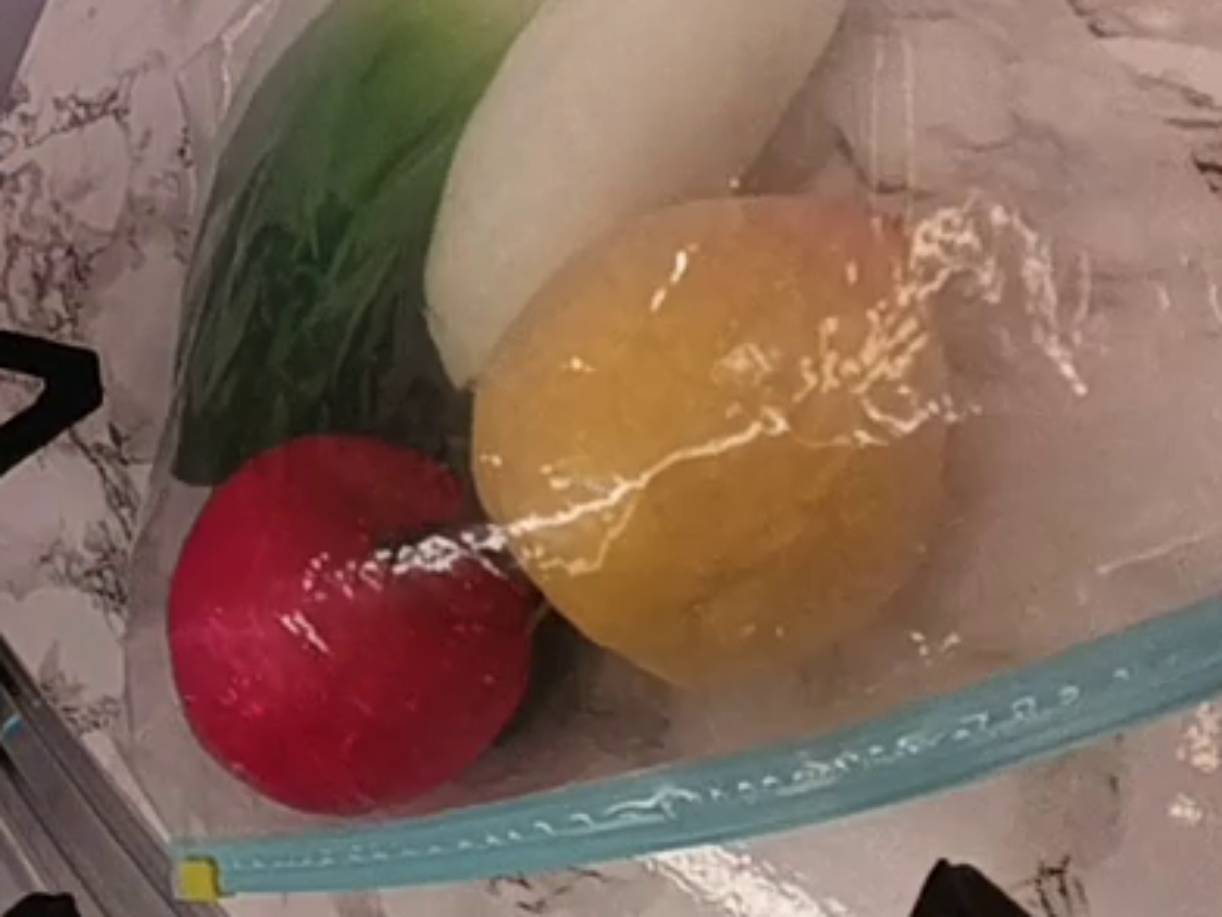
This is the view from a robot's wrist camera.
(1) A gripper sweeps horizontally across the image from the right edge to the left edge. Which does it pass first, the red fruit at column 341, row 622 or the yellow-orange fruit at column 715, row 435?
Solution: The yellow-orange fruit.
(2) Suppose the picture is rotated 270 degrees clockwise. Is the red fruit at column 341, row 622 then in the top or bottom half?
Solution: Bottom.
